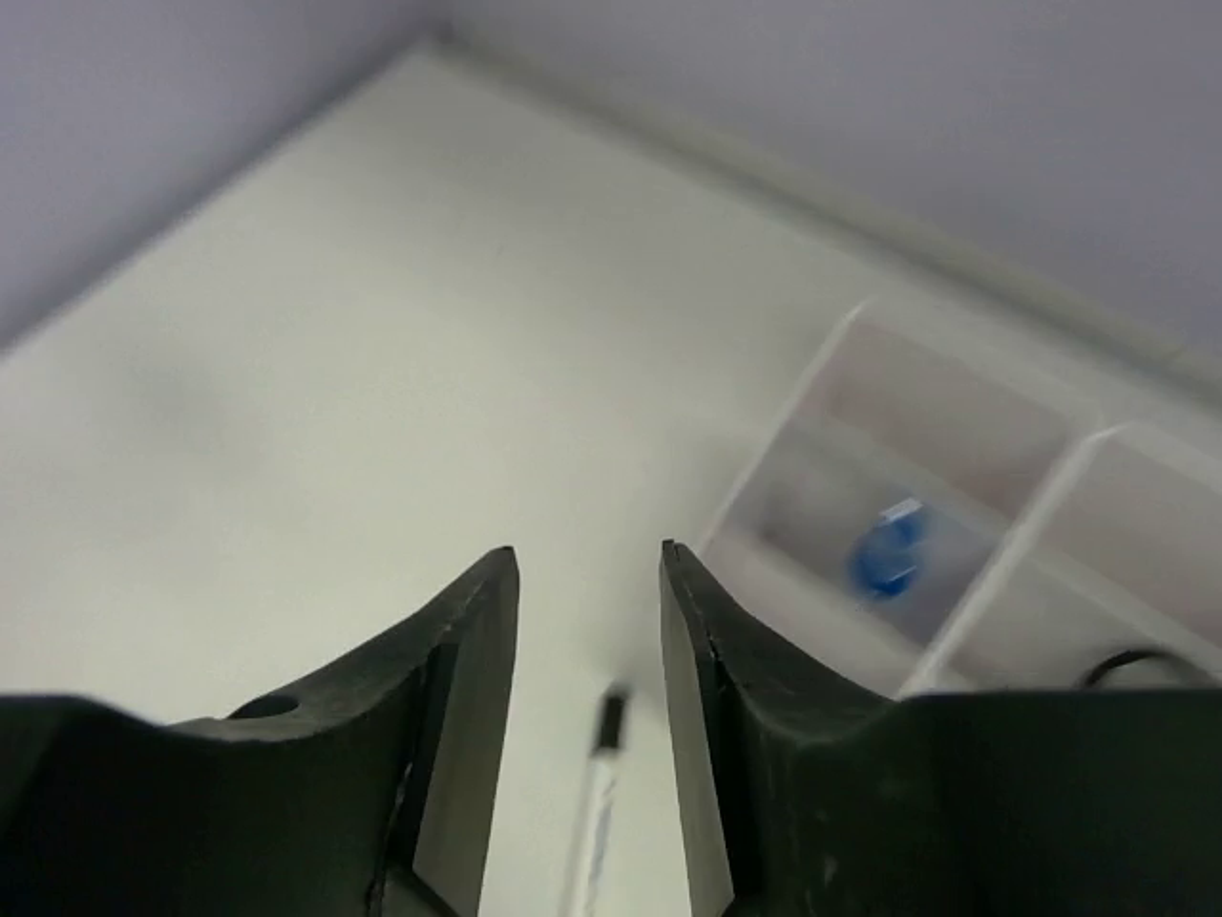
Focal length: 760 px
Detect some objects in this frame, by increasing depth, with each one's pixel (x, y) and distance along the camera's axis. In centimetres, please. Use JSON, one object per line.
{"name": "blue plastic object", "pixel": [886, 560], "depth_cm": 26.6}
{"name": "black cable", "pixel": [1100, 673], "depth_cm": 27.5}
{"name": "white marker", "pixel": [587, 862], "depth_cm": 32.5}
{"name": "white divided box", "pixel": [888, 411], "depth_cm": 33.6}

